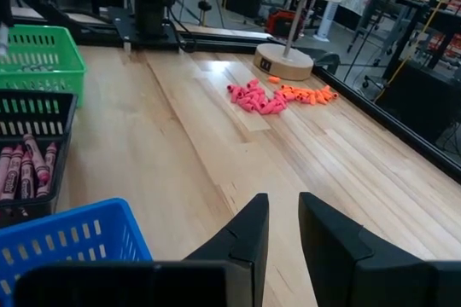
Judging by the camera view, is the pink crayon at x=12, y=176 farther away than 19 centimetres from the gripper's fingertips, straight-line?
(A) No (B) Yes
B
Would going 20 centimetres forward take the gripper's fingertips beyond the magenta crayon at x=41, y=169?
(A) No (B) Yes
B
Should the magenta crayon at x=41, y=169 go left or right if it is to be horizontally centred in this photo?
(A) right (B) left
A
